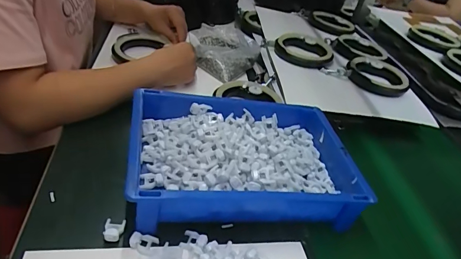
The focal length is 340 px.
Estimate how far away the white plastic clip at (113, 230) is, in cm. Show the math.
Opposite edges: (109, 218), (109, 242)
Physical size ≈ 2.7 cm
Size in pixels = 242 - 218 = 24 px
Depth = focal length × physical size / size in pixels = 340 × 2.7 / 24 = 38.3 cm
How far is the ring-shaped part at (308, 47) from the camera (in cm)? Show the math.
Opposite edges: (274, 42), (333, 59)
Physical size ≈ 13.5 cm
Size in pixels = √((333 - 274)² + (59 - 42)²) = 61 px
Depth = focal length × physical size / size in pixels = 340 × 13.5 / 61 = 75.2 cm
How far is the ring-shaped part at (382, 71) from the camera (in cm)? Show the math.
Opposite edges: (346, 66), (409, 85)
Physical size ≈ 14.3 cm
Size in pixels = √((409 - 346)² + (85 - 66)²) = 66 px
Depth = focal length × physical size / size in pixels = 340 × 14.3 / 66 = 73.7 cm
